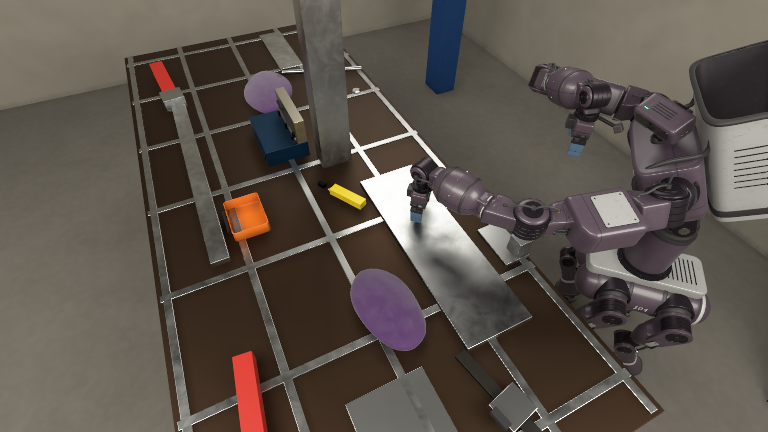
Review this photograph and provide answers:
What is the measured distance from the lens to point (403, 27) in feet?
14.23

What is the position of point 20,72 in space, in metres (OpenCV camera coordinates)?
(-2.862, -1.130, 3.196)

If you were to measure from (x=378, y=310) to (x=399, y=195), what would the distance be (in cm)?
47.8

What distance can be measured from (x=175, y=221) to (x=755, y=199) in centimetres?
179.3

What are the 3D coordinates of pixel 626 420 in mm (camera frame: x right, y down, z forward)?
(594, 501, 993)

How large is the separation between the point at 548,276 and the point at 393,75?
7.563 ft

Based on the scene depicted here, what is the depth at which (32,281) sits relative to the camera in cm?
223.6

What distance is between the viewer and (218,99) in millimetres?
1910

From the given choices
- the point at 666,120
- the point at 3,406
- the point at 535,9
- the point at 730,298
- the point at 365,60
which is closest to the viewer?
the point at 666,120

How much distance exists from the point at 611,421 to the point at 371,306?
0.66 meters

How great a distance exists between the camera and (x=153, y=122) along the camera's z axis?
178.9 centimetres

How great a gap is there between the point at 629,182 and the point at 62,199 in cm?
377.9

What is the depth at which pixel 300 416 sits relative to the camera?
989 mm

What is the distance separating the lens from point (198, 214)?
140.3cm

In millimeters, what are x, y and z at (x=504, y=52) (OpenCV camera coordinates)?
(1123, -1524, 3782)

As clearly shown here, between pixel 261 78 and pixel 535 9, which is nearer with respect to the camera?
pixel 261 78

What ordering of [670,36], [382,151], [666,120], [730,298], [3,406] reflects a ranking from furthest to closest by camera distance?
[670,36] > [730,298] > [3,406] > [382,151] > [666,120]

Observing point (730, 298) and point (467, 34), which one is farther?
point (467, 34)

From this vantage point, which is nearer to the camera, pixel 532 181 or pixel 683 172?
pixel 683 172

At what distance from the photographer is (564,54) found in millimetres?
3178

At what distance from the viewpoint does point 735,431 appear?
68.97 inches

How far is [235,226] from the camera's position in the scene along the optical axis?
4.548 feet

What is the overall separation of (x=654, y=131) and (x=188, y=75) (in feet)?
6.61
